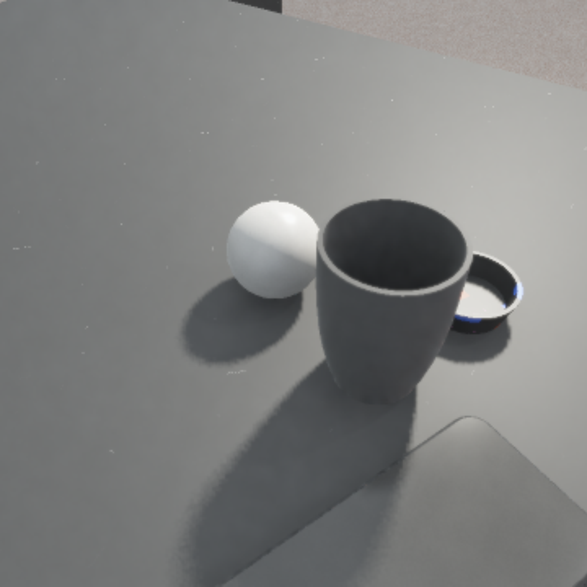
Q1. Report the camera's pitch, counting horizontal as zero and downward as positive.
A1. roughly 45°

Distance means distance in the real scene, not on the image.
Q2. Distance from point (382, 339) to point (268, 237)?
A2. roughly 9.1 centimetres

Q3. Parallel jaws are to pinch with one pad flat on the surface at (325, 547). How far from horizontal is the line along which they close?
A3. roughly 90°

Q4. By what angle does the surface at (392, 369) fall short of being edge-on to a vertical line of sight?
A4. roughly 6°

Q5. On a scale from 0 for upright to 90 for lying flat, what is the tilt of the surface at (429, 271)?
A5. roughly 3°

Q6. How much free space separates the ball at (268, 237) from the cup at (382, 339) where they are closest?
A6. roughly 2.4 centimetres

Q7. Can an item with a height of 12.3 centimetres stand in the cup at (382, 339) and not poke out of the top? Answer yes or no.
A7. no

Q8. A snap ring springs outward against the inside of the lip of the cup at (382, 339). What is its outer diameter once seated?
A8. roughly 5.8 centimetres

